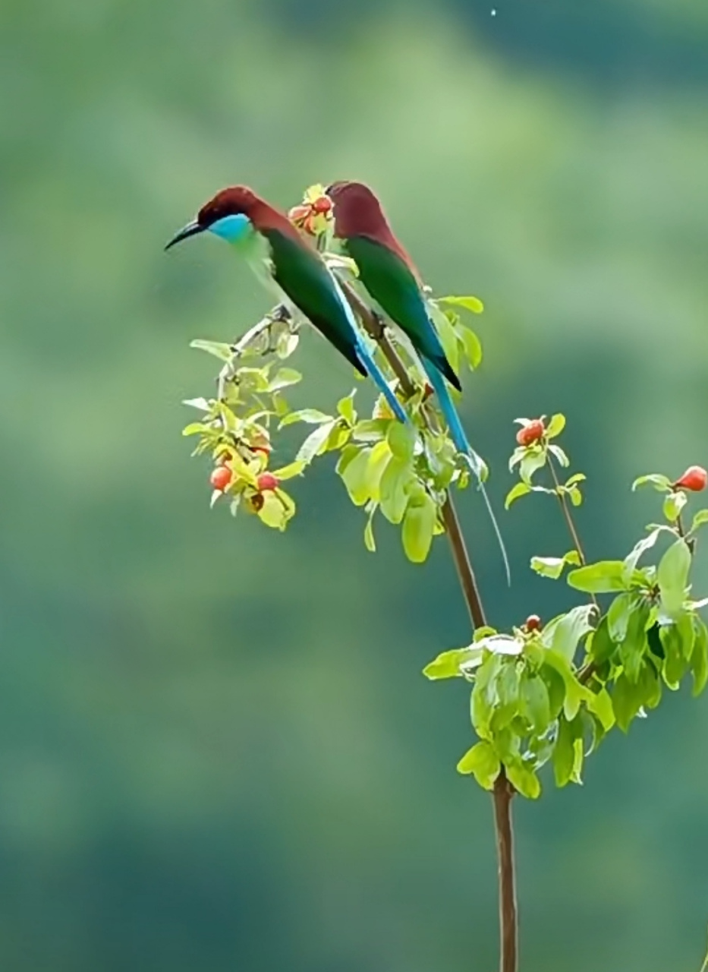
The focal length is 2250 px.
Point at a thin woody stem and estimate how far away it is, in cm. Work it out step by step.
Location: (569, 520)
Edge pixels: (548, 454), (599, 610)
Apparent size = sqrt((599 - 548)**2 + (610 - 454)**2) = 164 px
True size ~ 9.5 cm
Depth = focal length * true size / apparent size = 2250 * 9.5 / 164 = 130.3 cm
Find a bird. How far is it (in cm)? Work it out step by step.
Location: (401, 301)
Edge pixels: (343, 181), (506, 569)
Apparent size = sqrt((506 - 343)**2 + (569 - 181)**2) = 421 px
True size ~ 22.6 cm
Depth = focal length * true size / apparent size = 2250 * 22.6 / 421 = 120.8 cm
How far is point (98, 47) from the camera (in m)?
1.55
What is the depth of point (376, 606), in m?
1.57
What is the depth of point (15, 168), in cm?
154.2
